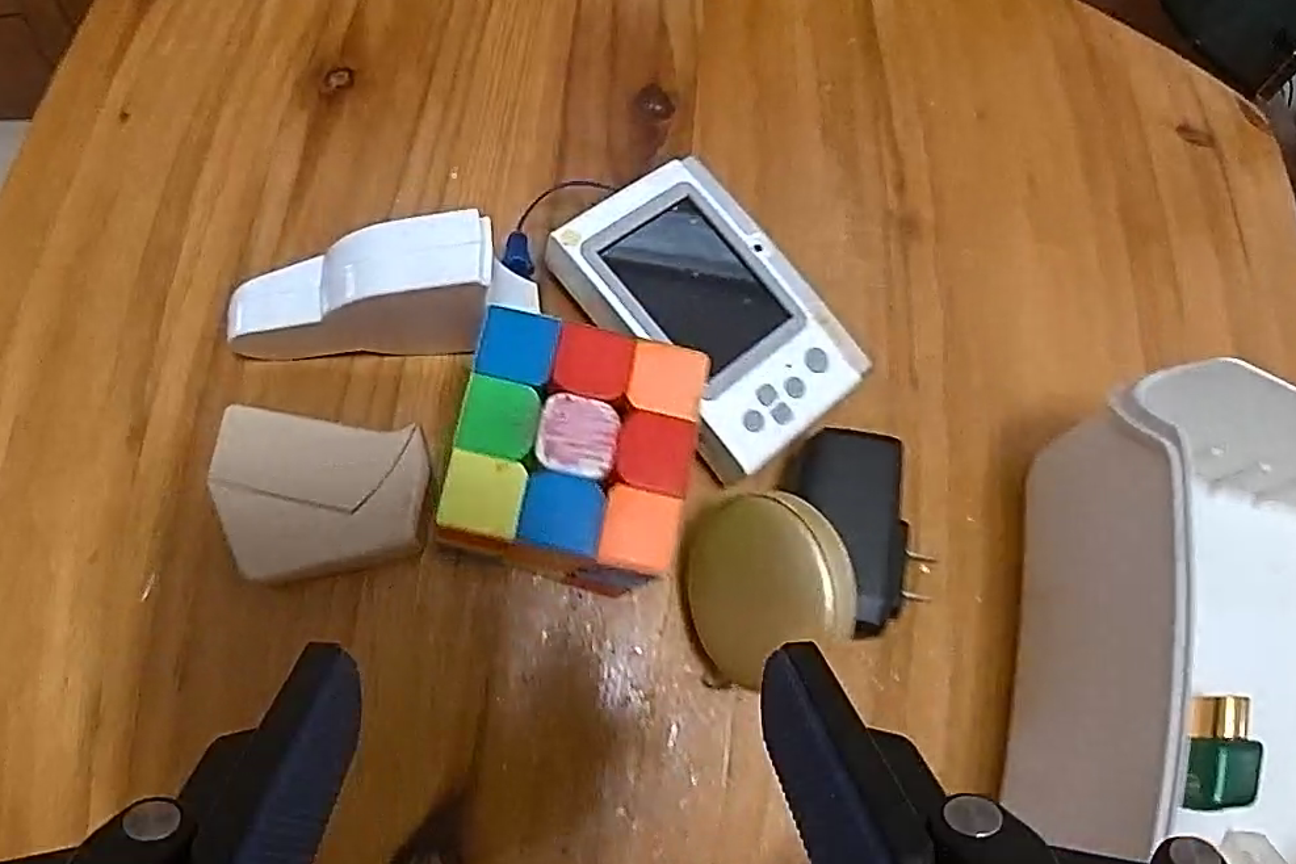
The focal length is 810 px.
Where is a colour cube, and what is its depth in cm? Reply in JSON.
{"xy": [573, 448], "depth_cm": 18.0}
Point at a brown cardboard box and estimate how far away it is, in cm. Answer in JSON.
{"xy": [319, 491], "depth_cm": 20.2}
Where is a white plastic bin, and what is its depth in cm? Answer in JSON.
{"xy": [1098, 573], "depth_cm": 19.5}
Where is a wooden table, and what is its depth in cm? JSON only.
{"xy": [422, 8], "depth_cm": 27.2}
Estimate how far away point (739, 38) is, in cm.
28.3
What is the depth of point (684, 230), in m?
0.230
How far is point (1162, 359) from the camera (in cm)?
27.3
